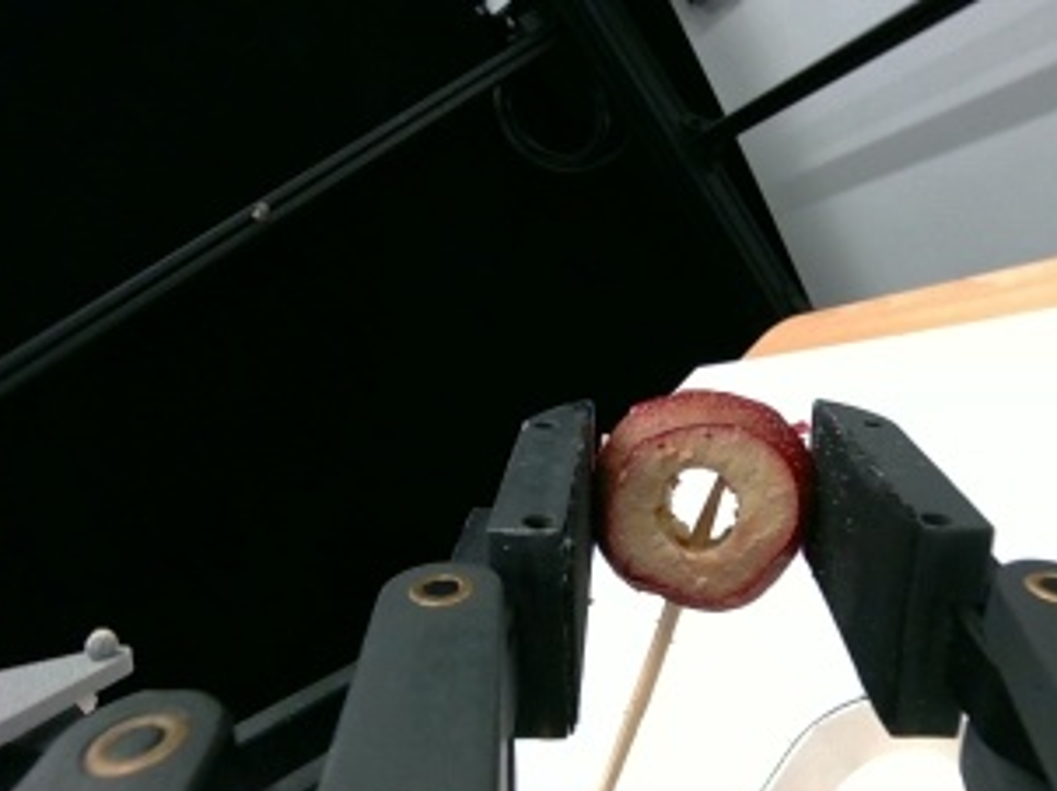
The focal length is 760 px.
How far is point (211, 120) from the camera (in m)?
1.153
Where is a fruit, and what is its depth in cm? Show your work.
Pixel: (694, 428)
Endpoints: (703, 390), (703, 607)
Size in the image = 607 - 390 = 217 px
True size: about 2.7 cm
Depth = focal length * true size / size in the image = 760 * 2.7 / 217 = 9.5 cm
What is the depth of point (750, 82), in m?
1.742
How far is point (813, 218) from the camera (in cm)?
191.9
